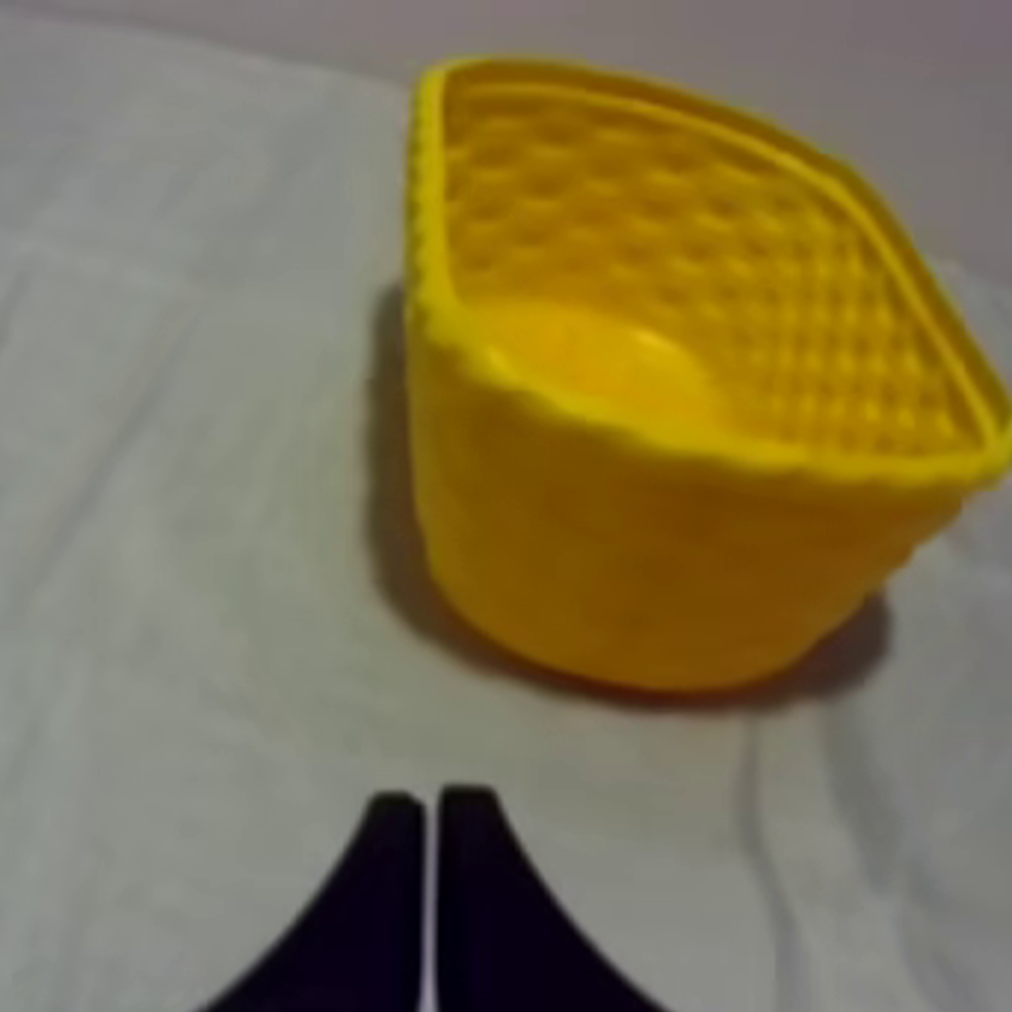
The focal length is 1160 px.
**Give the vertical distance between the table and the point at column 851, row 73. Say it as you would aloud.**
Eight centimetres.

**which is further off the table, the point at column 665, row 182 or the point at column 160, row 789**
The point at column 665, row 182.

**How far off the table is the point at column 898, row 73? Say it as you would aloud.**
Nine centimetres.

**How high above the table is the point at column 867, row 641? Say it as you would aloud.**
Zero centimetres.

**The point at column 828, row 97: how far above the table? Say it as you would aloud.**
Six centimetres.

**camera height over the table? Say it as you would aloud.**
Twenty-five centimetres.

